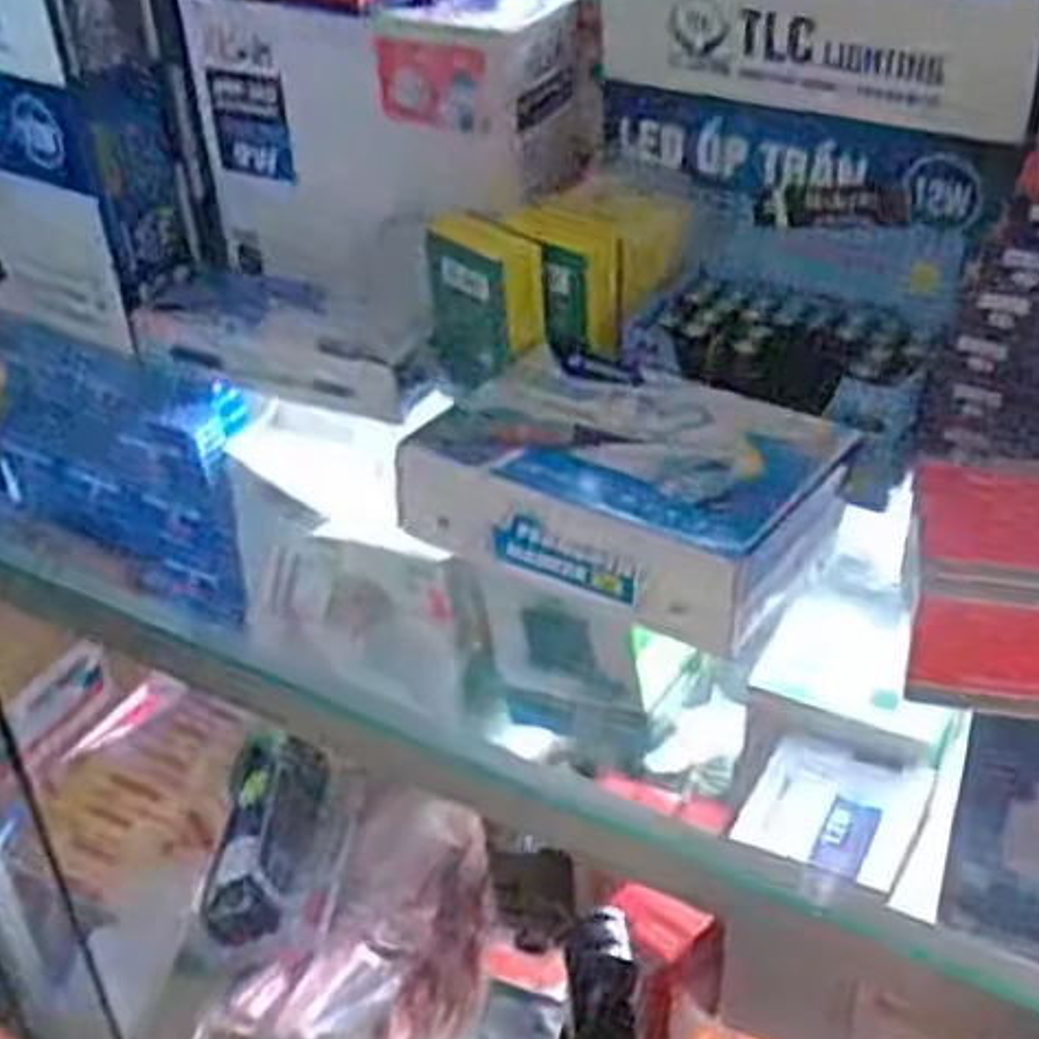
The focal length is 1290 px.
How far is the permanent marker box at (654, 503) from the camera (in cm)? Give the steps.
Edges: (437, 415), (815, 562)
True size ≈ 15.2 cm
Size in pixels = √((815 − 437)² + (562 − 415)²) = 406 px
Depth = focal length × true size ÷ size in pixels = 1290 × 15.2 ÷ 406 = 48.3 cm
